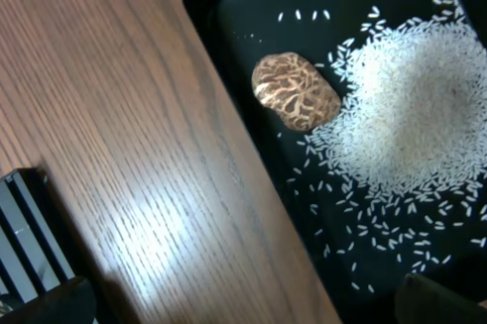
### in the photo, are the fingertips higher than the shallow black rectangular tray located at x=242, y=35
no

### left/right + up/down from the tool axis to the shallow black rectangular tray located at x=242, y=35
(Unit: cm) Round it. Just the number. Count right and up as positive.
[+0, +6]

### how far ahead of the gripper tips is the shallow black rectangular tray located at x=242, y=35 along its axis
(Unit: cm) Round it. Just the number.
19

